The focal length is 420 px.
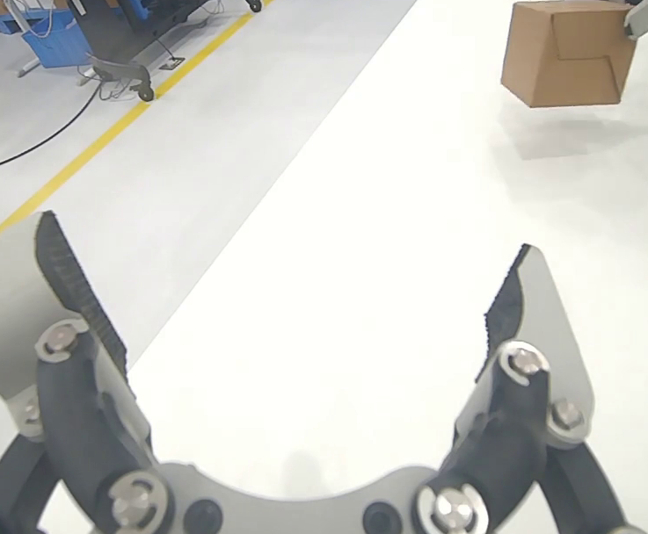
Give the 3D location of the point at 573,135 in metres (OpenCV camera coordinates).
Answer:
(0.265, -0.139, 0.444)

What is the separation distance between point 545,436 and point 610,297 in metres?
0.310

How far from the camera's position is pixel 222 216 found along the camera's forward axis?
4.429 feet

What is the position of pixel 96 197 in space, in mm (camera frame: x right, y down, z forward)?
(-883, -267, 1551)

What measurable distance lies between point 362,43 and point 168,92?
972 mm

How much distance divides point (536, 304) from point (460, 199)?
0.328 m

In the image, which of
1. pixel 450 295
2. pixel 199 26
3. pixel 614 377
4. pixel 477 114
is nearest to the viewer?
pixel 614 377

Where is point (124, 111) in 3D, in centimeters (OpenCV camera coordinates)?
(-97.6, -75.5, 192.8)

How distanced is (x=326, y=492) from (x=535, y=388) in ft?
0.751

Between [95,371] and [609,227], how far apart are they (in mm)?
414

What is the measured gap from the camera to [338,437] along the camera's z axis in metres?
0.296

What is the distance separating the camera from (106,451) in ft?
0.228

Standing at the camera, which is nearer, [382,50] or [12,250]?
[12,250]

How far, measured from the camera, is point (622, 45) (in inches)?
13.52

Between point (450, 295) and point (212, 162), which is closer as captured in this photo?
point (450, 295)

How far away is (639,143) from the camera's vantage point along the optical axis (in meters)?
0.422

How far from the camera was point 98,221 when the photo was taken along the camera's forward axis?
1458 mm

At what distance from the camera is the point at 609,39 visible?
13.40 inches

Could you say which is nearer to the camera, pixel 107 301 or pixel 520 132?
pixel 520 132

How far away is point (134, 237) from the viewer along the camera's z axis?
1370 mm

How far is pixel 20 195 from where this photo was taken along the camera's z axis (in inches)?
65.47

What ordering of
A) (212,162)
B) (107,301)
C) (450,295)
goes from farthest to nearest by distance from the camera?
(212,162) → (107,301) → (450,295)

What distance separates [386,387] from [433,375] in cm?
3.5
